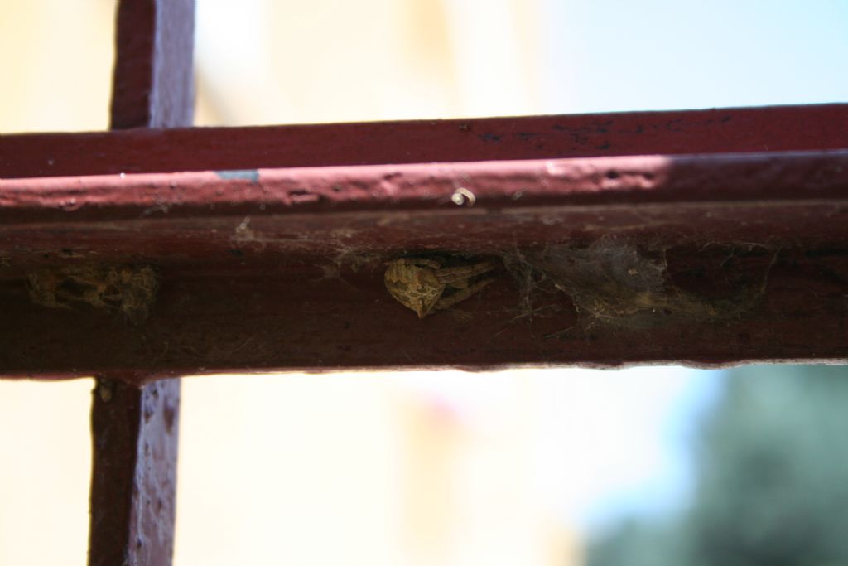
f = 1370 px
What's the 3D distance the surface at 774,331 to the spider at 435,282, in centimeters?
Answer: 6.3
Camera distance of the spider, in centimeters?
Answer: 24.8
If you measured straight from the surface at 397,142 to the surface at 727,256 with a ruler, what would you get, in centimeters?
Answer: 6.3
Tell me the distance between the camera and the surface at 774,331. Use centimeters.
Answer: 25.0
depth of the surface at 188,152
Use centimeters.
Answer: 24.8
